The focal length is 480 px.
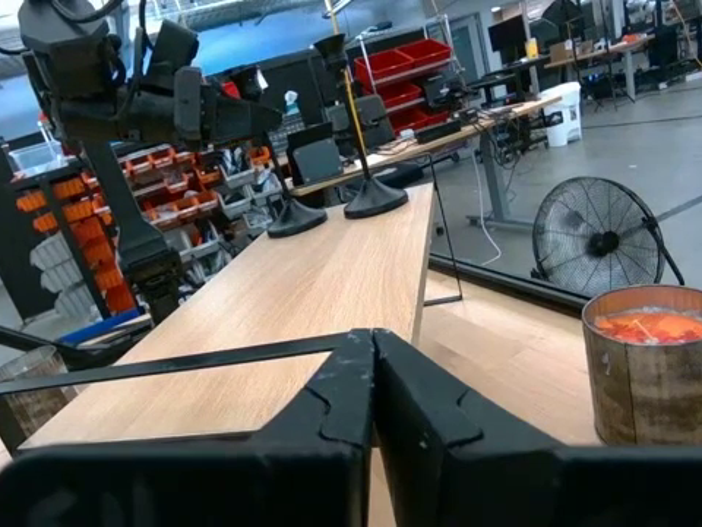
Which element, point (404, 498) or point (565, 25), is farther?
point (565, 25)

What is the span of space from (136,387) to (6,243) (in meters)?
4.32

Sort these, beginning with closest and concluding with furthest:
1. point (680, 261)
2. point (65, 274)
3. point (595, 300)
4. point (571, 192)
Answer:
1. point (595, 300)
2. point (571, 192)
3. point (680, 261)
4. point (65, 274)

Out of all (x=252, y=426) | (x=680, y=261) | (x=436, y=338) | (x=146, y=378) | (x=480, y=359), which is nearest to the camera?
(x=252, y=426)

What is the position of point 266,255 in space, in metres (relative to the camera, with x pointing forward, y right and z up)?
(0.472, -0.085, 0.008)

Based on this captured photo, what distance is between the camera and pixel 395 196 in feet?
1.60

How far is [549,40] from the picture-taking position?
177.04 inches

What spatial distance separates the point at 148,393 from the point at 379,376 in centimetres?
21.5

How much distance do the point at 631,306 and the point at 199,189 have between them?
2512 mm

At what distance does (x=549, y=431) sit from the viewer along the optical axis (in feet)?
1.17

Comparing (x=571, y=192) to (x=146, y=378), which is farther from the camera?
(x=571, y=192)

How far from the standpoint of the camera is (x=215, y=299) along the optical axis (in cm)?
38.8

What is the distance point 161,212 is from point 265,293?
2.38 m

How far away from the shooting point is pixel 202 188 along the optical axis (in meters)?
2.58

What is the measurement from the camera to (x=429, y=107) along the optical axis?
363.7cm

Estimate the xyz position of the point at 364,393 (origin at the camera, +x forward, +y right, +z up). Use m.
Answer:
(0.073, 0.002, -0.020)

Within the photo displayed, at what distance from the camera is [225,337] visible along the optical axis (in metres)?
0.30

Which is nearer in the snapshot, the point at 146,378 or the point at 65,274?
the point at 146,378

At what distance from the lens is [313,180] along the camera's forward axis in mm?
2580

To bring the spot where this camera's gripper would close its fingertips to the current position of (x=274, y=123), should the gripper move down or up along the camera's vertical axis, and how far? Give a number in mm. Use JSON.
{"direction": "up", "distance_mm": 154}

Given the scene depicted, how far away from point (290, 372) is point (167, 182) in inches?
99.42

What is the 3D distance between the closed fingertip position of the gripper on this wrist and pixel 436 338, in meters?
0.43

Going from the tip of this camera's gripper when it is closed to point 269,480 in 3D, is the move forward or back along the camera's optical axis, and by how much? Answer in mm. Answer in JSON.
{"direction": "back", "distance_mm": 75}

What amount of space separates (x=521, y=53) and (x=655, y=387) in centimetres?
464.0

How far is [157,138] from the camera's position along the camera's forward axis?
0.44 meters

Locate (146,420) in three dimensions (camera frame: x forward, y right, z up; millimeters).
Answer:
(226, -101, -77)

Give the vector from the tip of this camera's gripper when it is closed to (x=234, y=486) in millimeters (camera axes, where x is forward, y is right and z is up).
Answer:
(-75, -12, 3)
